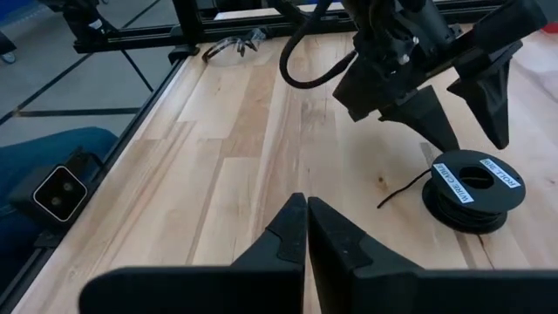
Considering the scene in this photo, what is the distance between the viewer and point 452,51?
0.709ft

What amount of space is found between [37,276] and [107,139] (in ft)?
0.870

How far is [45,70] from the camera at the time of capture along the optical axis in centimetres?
247.7

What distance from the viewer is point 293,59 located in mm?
490

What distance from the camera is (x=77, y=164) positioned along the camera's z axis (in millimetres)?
302

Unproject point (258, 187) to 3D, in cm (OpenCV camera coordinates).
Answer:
(-2.3, 3.0, 29.5)

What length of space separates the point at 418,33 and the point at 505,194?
143 millimetres

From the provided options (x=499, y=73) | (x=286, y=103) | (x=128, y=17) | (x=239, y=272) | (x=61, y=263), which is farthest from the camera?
(x=128, y=17)

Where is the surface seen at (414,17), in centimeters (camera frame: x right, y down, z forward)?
(10.4, -11.0, 21.8)

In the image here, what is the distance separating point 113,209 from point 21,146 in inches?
13.55

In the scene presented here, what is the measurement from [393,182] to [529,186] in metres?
0.121

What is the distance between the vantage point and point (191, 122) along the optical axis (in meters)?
0.390

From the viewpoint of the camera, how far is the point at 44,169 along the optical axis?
26.8cm

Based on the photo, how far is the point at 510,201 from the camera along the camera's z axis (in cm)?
21.5

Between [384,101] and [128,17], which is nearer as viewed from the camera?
[384,101]

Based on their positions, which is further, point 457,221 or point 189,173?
point 189,173

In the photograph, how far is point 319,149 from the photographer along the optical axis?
0.326 m
